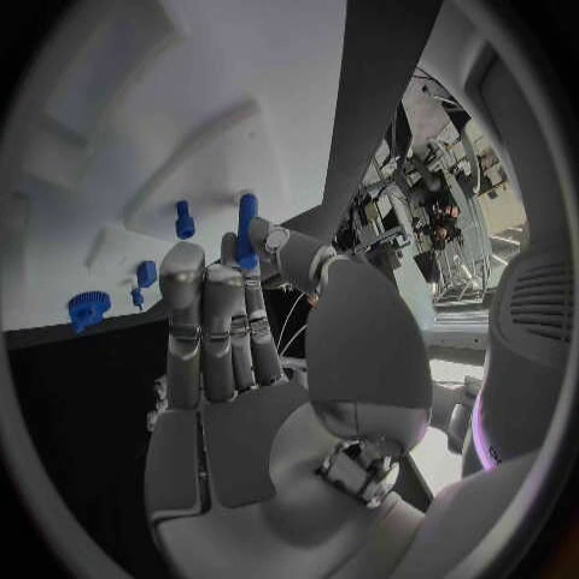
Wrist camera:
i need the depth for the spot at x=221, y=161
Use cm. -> 8.6 cm.
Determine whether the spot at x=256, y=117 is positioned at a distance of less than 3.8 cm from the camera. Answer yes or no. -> No.
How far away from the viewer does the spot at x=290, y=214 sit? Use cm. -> 21.8 cm.
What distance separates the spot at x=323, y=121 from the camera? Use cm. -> 9.2 cm.
